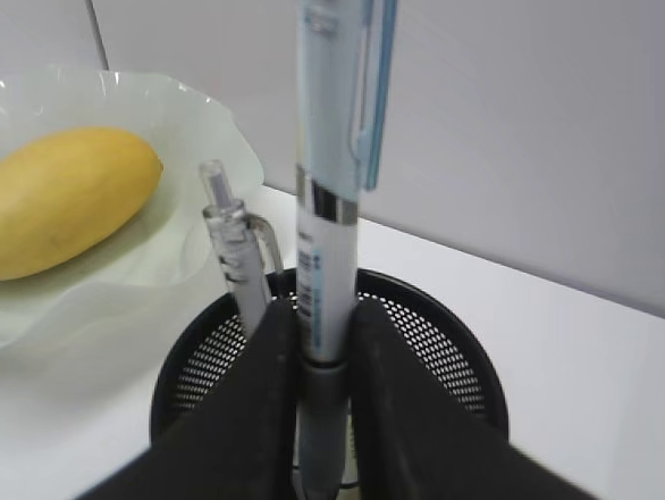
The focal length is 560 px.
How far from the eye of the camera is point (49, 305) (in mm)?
270

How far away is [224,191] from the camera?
126 mm

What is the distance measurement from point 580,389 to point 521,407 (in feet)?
0.095

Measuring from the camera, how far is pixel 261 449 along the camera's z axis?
0.232 ft

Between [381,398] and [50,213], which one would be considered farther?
[50,213]

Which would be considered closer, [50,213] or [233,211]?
[233,211]

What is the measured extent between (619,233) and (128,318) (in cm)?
23.0

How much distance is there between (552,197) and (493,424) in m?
0.163

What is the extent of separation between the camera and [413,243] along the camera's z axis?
1.019 feet

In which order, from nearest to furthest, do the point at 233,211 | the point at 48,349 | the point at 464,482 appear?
the point at 464,482 → the point at 233,211 → the point at 48,349

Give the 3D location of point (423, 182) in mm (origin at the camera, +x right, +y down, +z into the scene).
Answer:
(49, -36, 295)

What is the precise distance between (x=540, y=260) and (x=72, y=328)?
0.228 metres

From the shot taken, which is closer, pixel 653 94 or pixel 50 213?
pixel 653 94

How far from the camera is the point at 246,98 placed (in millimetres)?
315

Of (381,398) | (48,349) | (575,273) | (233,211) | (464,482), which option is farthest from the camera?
(575,273)

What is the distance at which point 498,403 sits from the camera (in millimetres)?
135

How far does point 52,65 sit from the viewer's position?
341 millimetres

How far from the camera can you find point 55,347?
0.242m

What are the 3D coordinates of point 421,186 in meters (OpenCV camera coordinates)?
(0.048, -0.034, 0.298)

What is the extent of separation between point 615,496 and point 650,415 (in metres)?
0.043

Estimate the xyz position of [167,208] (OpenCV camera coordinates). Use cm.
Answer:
(-9.5, -2.4, 32.2)

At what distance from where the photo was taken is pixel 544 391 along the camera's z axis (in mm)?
237

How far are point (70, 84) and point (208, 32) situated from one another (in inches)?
4.14
